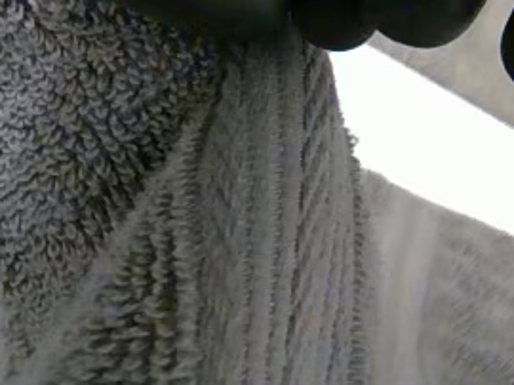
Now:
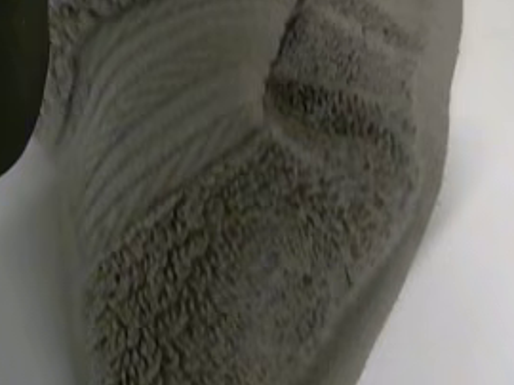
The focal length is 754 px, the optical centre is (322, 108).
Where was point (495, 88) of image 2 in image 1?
out of view
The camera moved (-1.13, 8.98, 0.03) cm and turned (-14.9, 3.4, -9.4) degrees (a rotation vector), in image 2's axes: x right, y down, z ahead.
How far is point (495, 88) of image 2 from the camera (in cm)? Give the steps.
Same point in image 1: out of view, so can't triangulate
Depth by eye ≈ 32.0 cm
